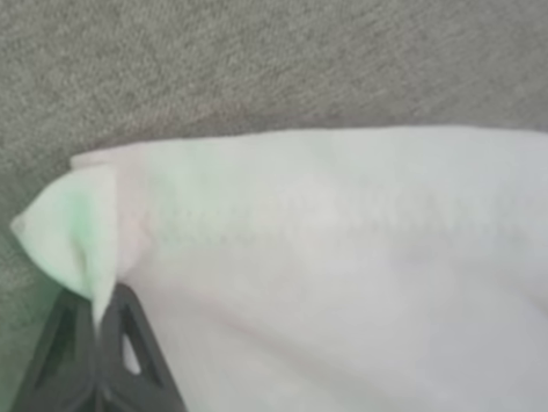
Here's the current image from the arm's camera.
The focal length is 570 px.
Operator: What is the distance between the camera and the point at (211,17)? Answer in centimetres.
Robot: 12.0
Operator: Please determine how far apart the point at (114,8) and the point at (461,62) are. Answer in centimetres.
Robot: 8.4
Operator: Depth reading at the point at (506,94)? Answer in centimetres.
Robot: 15.7
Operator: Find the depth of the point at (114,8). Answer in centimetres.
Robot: 11.0
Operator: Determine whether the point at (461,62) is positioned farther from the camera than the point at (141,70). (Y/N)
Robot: Y
